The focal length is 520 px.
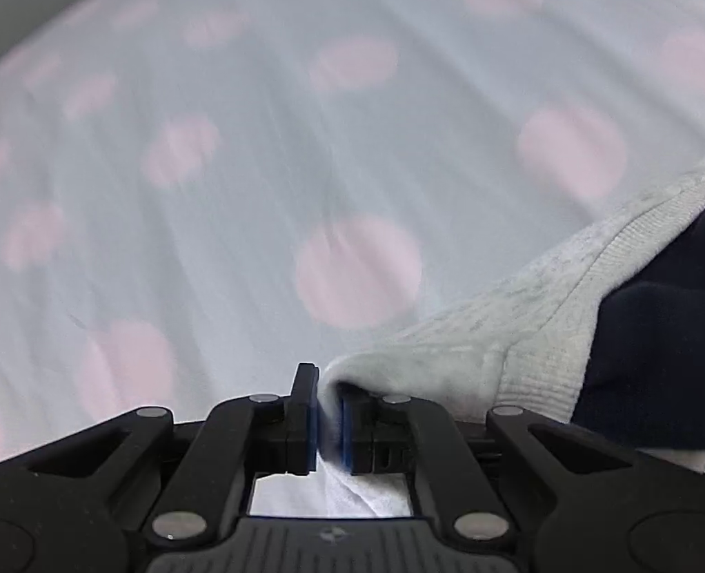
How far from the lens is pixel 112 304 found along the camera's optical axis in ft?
0.994

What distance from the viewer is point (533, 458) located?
79mm

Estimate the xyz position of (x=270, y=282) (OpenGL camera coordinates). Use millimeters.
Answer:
(-44, 2, -279)

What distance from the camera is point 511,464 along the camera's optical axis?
8.3 centimetres

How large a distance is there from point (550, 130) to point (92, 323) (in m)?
0.300

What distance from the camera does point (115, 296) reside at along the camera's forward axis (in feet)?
1.005

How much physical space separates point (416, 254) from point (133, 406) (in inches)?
6.71

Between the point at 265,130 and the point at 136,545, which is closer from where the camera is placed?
the point at 136,545

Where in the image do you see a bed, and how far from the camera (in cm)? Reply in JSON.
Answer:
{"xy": [261, 103], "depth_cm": 36.5}

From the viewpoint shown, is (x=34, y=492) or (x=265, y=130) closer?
(x=34, y=492)

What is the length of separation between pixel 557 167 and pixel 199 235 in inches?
8.38

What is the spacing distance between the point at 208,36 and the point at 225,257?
0.907 feet

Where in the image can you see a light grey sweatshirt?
(523, 317)

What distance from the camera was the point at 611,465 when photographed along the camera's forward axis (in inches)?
3.02

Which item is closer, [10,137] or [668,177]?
[668,177]

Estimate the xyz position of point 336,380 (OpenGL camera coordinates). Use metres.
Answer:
(-0.004, -0.023, -0.126)

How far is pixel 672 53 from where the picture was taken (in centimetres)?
28.2

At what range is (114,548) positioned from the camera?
2.12 inches

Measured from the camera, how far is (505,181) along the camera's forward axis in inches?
10.62
